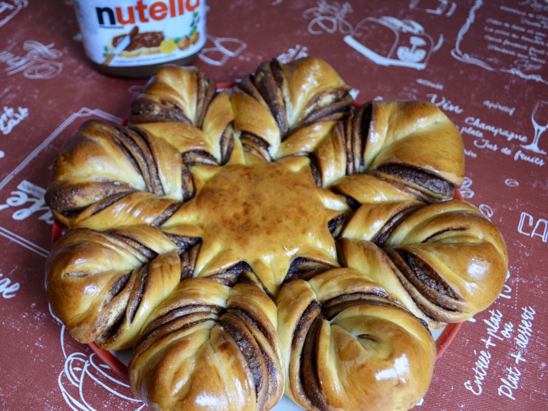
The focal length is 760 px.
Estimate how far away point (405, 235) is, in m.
0.45
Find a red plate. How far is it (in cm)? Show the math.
Location: (123, 368)
Edges: (51, 243), (459, 325)
Apparent span = sqrt((459 - 51)^2 + (325 - 243)^2) = 416 px
Real span ≈ 23.1 cm
Depth = focal length * real span / apparent span = 760 * 23.1 / 416 = 42.2 cm
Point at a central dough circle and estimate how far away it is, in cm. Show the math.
Location: (263, 217)
Edges: (171, 224), (346, 209)
Apparent span = sqrt((346 - 171)^2 + (224 - 209)^2) = 176 px
Real span ≈ 10.5 cm
Depth = focal length * real span / apparent span = 760 * 10.5 / 176 = 45.3 cm
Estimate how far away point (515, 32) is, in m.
0.66
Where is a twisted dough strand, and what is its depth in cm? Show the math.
Location: (430, 257)
Edges: (344, 231), (503, 281)
Apparent span = sqrt((503 - 344)^2 + (281 - 231)^2) = 167 px
Real span ≈ 9.3 cm
Depth = focal length * real span / apparent span = 760 * 9.3 / 167 = 42.3 cm
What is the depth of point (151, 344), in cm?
39.3
